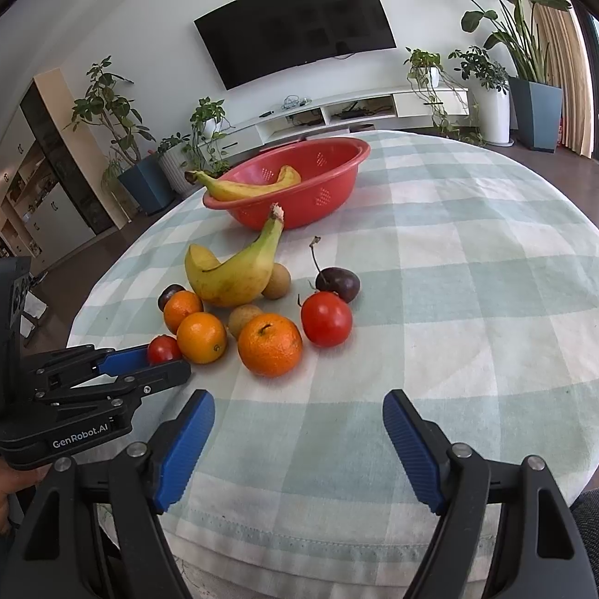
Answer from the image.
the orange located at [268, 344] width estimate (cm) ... 4
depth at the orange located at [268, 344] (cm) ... 15
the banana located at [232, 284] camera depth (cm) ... 18
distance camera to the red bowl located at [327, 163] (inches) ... 13
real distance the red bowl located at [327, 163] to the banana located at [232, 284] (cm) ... 24
